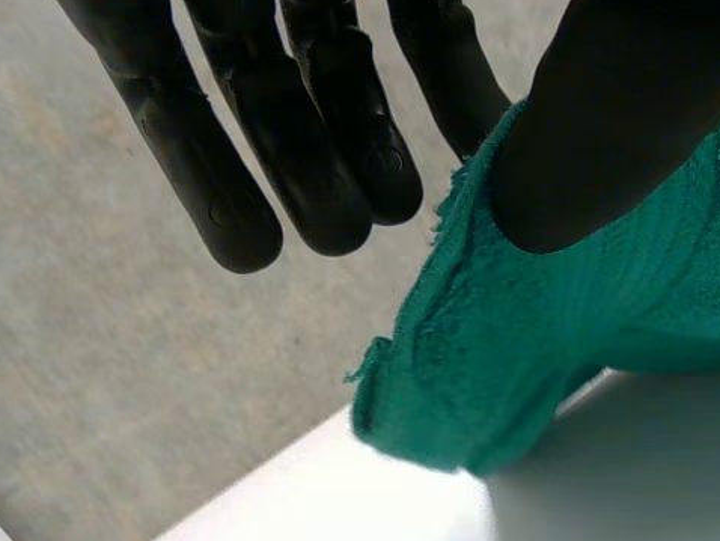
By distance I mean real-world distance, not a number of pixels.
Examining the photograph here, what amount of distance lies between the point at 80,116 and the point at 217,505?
0.442 meters

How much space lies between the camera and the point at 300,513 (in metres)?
0.547

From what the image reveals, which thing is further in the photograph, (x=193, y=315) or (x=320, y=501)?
(x=193, y=315)

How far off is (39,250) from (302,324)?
28.5cm

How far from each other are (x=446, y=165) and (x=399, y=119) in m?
0.079

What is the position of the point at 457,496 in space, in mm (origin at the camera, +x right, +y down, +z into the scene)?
(72, 166, 431)

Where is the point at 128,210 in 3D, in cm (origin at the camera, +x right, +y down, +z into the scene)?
(-24.5, -6.5, 64.8)

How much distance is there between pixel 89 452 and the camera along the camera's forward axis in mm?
666

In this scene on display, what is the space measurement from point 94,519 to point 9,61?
1.611 feet

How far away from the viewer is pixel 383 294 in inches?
28.36

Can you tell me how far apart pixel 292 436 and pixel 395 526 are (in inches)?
11.25

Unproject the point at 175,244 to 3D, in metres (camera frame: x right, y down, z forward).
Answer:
(-0.200, -0.028, 0.662)

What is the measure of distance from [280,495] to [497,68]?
55.3 cm

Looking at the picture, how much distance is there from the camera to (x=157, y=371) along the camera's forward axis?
2.205 ft

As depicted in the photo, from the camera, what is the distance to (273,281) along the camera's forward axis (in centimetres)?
68.9

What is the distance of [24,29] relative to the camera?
0.608 m

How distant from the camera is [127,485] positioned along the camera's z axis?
67.8 centimetres

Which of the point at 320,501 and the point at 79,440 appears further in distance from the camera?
the point at 79,440

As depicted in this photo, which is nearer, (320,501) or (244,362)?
(320,501)

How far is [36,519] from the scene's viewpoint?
66.2 cm

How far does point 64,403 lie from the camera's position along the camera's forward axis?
656 mm
